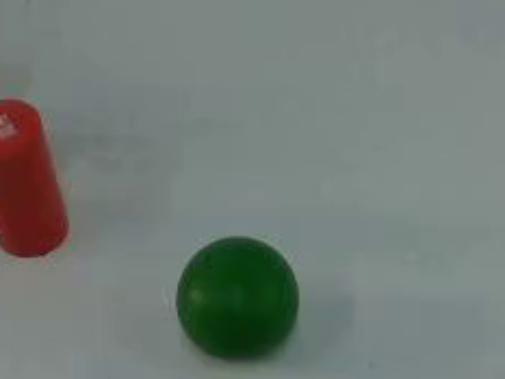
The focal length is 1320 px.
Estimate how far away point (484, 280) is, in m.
0.495
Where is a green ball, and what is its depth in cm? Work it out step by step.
Location: (239, 293)
Opposite edges: (176, 298), (298, 298)
Apparent size = 298 − 176 = 122 px
Real size ≈ 4.3 cm
Depth = focal length × real size ÷ apparent size = 1320 × 4.3 ÷ 122 = 46.5 cm
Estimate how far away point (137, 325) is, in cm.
49.0
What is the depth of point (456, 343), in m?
0.477
